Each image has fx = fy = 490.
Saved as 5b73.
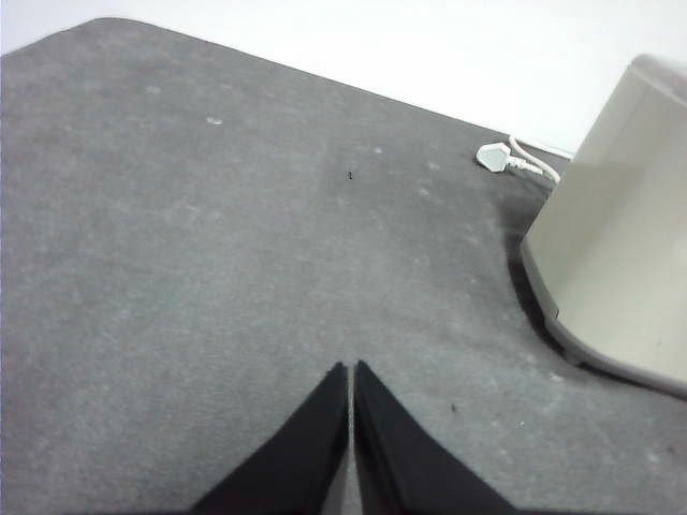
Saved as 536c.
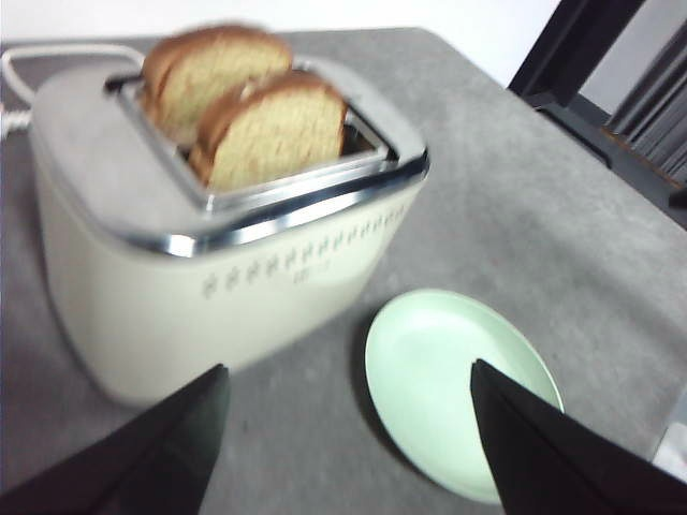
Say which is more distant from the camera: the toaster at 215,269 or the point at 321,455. the point at 321,455
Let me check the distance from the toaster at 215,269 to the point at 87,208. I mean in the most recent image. roughly 2.6 inches
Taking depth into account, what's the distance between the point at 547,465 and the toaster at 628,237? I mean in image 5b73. roughly 5.6 inches
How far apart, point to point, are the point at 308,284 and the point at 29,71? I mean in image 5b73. roughly 14.2 inches
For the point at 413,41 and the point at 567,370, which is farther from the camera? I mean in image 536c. the point at 413,41
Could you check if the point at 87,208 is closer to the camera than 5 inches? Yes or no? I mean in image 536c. no
